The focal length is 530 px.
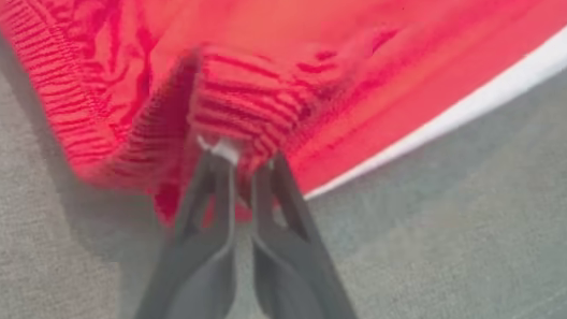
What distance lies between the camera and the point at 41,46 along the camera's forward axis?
0.185 meters

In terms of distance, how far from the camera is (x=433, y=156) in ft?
0.849

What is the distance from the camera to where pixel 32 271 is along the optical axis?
173 mm

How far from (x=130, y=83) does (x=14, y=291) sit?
0.269ft

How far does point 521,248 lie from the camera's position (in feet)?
0.891

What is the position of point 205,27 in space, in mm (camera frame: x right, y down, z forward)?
(-33, -56, 218)

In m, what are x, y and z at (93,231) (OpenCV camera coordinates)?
(-0.067, 0.025, 0.185)

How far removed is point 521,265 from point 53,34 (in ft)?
0.782

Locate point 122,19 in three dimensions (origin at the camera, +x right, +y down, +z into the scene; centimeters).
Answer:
(-6.5, -5.6, 20.5)

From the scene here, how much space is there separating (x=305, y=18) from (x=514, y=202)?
5.59 inches

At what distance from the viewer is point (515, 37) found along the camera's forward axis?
0.547 ft

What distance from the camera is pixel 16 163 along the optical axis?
0.595ft

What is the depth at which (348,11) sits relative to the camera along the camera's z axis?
25.6 cm

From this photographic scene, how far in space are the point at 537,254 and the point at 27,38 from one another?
25.6cm

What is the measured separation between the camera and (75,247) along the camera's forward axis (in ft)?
0.593

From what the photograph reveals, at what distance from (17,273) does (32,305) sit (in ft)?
0.038

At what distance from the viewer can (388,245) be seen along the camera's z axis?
236 mm
